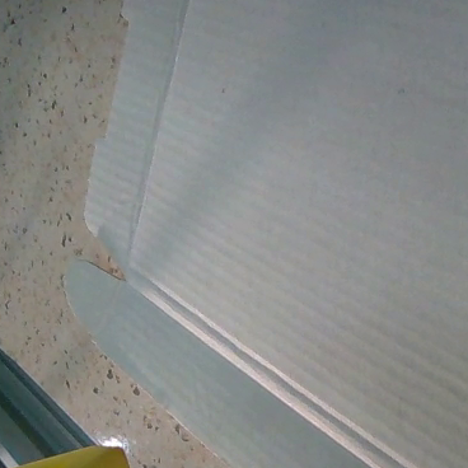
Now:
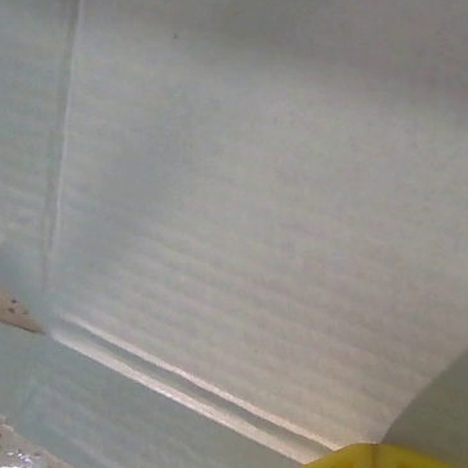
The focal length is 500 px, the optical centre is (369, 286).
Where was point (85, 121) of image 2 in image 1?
[168, 141]
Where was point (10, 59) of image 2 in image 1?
[130, 97]
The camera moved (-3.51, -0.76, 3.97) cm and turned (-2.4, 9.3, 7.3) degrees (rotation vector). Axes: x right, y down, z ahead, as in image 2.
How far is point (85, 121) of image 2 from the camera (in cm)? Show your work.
Match in image 1: (168, 141)
Lens distortion: small
Without the rotation = (168, 141) rotated by (2.4, -9.3, -7.3) degrees = (42, 139)
Parallax in x = 42 - 85 = -43 px
Pixels from centre = 42 - 369 = -327 px
Depth = (focal length * move right - pixels from centre * move ahead) / parallax = (500 * (-3.51) - (-327) * 3.97) / (-43) = (-1755 - (-1298.19)) / (-43) = -456.81 / (-43) = 10.6 cm
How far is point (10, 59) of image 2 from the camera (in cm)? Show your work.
Match in image 1: (130, 97)
Lens distortion: too large to triangulate
Depth: about 11.0 cm
